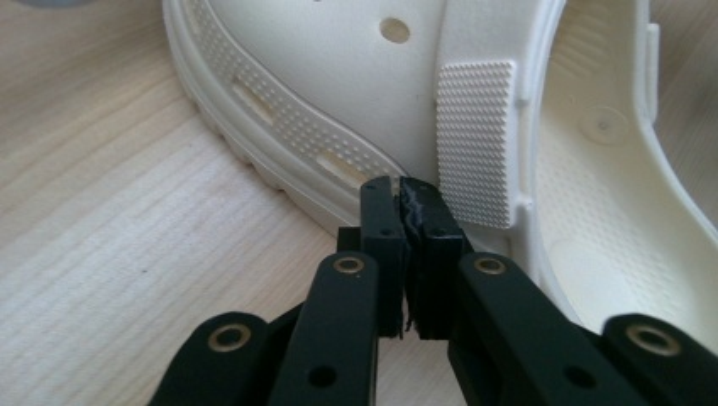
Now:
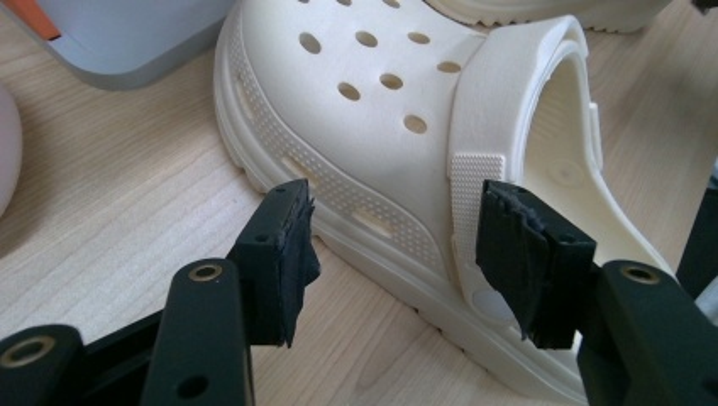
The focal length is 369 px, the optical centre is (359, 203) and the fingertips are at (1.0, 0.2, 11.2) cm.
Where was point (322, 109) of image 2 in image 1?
[274, 12]
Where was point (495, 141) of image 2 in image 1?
[503, 40]
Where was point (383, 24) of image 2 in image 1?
out of view
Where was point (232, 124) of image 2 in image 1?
[180, 44]
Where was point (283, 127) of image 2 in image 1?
[228, 40]
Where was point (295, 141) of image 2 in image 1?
[243, 58]
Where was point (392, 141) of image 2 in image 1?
[362, 54]
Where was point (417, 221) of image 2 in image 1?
[395, 165]
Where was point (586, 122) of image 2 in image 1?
[640, 50]
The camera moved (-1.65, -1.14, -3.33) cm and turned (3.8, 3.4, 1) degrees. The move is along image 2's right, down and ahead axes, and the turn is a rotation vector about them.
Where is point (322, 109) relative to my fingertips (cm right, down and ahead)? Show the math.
In image 1: (274, 12)
Lens distortion: small
Without the rotation = (274, 12) rotated by (-3.8, -3.4, -1) degrees = (251, 41)
Shift in x = 251 - 322 = -71 px
Pixels from centre = 251 - 359 = -108 px
Depth = (focal length · move right - pixels from centre · move ahead) / shift = (369 · (-1.65) - (-108) · (-3.33)) / (-71) = (-608.85 - 359.64) / (-71) = -968.49 / (-71) = 13.6 cm
Right of the camera = (x - centre x) · depth / focal length = (322 - 359) · 13.6 / 369 = -1.4 cm
Down from the camera = (y - centre y) · depth / focal length = (109 - 203) · 13.6 / 369 = -3.5 cm
Offset = (right, down, depth) - fingertips = (-1.4, -3.5, 13.6) - (1.0, 0.2, 11.2) = (-2.4, -3.7, 2.4) cm
Would closing now pinch that exact spot? no
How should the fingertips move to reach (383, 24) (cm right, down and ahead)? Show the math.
In image 1: out of view, so can't triangulate
Depth by eye ≈ 15.3 cm
Right of the camera = (x - centre x) · depth / focal length = (383 - 359) · 15.3 / 369 = 1.0 cm
Down from the camera = (y - centre y) · depth / focal length = (24 - 203) · 15.3 / 369 = -7.4 cm
Offset = (right, down, depth) - fingertips = (1.0, -7.4, 15.3) - (1.0, 0.2, 11.2) = (0.0, -7.6, 4.1) cm
Would closing now pinch that exact spot? no
